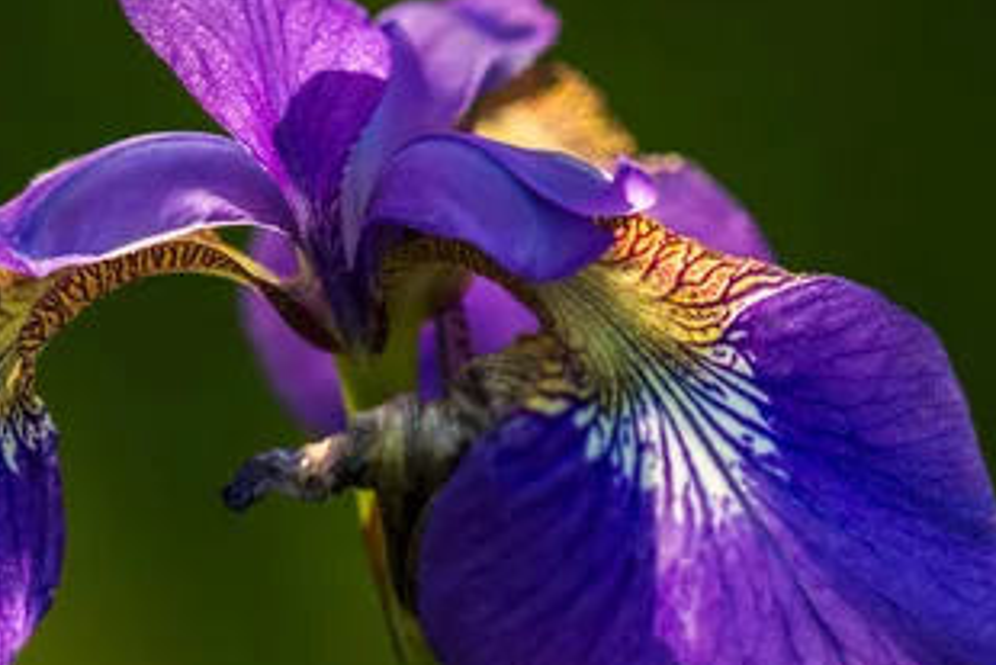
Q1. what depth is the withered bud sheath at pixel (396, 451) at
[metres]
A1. The withered bud sheath at pixel (396, 451) sits about 0.200 m away.

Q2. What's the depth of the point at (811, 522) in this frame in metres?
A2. Maybe 0.195 m.

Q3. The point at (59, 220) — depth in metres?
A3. 0.205 m.

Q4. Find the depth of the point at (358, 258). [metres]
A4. It's 0.212 m away.

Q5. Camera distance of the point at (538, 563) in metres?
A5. It's roughly 0.192 m from the lens.

